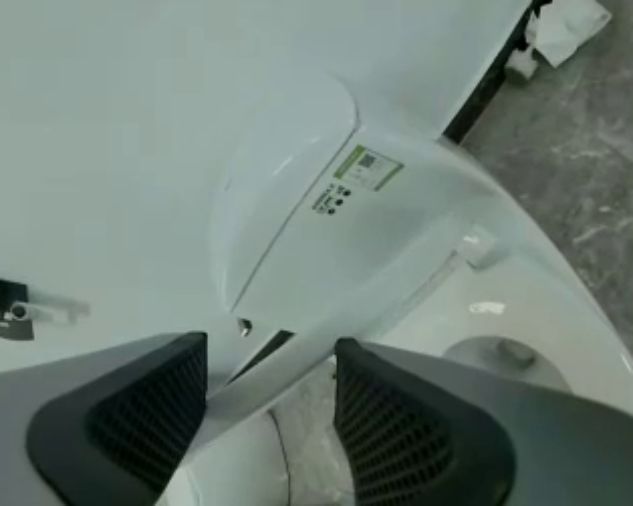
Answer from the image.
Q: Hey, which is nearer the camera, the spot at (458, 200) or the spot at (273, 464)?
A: Looks like the spot at (458, 200).
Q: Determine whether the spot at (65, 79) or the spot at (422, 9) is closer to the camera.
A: The spot at (65, 79) is closer to the camera.
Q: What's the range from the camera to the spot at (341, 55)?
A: Approximately 19.6 in.
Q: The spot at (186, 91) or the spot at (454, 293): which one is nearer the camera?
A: The spot at (454, 293) is closer to the camera.
